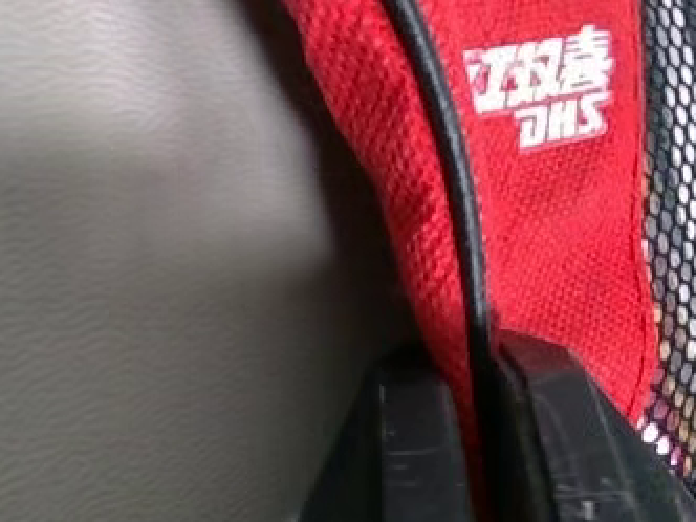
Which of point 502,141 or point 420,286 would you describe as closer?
point 420,286

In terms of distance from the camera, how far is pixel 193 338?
0.09 m

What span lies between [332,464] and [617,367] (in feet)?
0.26

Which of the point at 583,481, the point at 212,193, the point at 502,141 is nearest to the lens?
the point at 583,481

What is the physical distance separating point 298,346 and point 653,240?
93 millimetres

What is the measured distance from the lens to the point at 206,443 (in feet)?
0.29

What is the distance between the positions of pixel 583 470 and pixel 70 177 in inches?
2.09

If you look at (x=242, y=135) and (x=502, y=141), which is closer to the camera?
(x=242, y=135)

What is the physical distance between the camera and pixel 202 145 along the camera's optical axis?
0.09 metres

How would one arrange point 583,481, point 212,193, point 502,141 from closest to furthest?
1. point 583,481
2. point 212,193
3. point 502,141

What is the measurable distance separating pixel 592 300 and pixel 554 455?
66 mm

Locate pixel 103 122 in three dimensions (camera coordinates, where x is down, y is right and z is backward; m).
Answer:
(-0.013, -0.023, -0.080)

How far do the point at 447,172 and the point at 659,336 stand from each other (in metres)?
0.10

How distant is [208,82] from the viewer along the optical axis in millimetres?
87

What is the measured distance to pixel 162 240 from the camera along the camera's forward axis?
0.08m

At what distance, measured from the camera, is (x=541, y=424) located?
72 millimetres

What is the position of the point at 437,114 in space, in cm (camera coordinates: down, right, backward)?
(-1.4, 0.9, -8.0)

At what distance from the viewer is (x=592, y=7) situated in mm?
136

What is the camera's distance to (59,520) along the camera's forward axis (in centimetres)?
7.7

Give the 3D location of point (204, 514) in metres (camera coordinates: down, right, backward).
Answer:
(0.028, -0.016, -0.089)

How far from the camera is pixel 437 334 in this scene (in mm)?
83

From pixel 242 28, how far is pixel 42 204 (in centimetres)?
2.9
